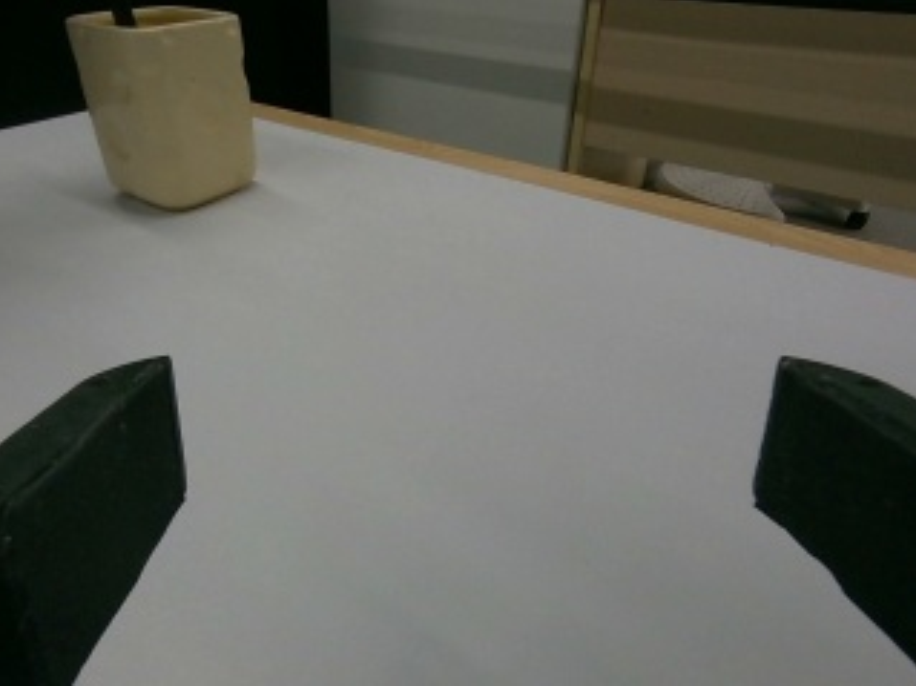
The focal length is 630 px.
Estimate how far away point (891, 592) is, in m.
0.073
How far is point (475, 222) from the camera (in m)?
0.397
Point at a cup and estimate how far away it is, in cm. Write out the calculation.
Pixel: (173, 104)
Opposite edges: (90, 120), (245, 77)
Size in the image = sqrt((245 - 90)^2 + (120 - 77)^2) = 161 px
Actual size: about 10.1 cm
Distance from the camera = focal length * actual size / size in the image = 630 * 10.1 / 161 = 39.5 cm
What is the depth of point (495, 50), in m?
1.521
